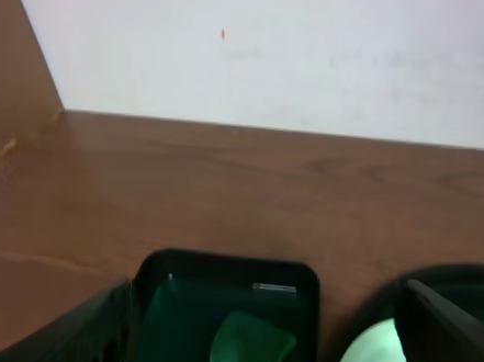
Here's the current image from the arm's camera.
(1) fingertips—the green sponge at [249, 341] distance? Give it in cm. Round it. Just the number.
Solution: 25
(2) How far should the end effector advance along its axis to be level with the round tray at [441, 275]? Give it in cm. Round it. Just the number.
Solution: 23
(3) Lateral offset, tool tip to the round tray at [441, 275]? Give it in cm. Round it.
Solution: 19 to the right
